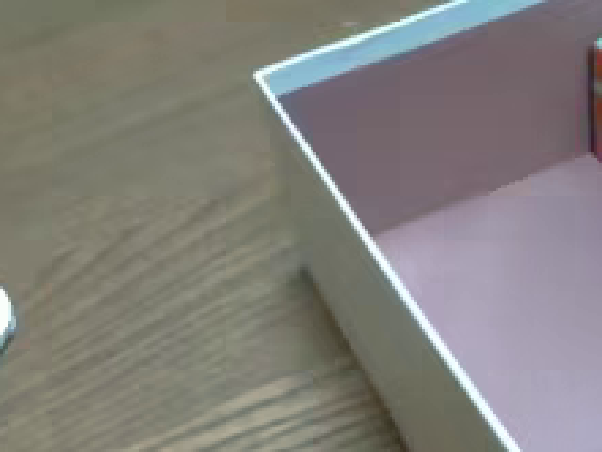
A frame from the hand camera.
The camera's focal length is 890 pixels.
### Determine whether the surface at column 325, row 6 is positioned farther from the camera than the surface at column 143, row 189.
Yes

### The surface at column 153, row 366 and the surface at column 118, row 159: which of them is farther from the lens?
The surface at column 118, row 159

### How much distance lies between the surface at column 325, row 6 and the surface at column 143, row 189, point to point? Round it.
7 inches

